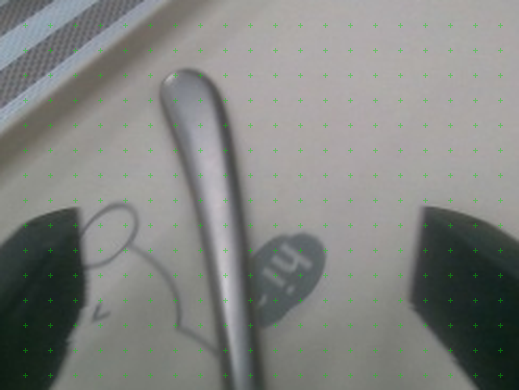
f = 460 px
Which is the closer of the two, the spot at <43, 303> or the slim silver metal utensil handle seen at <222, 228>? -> the spot at <43, 303>
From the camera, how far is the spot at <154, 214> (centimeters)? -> 13.3 cm
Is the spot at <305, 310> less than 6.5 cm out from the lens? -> no
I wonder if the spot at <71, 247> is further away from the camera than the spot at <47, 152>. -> no
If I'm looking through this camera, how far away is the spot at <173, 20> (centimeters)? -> 14.7 cm
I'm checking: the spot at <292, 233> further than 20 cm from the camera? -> no
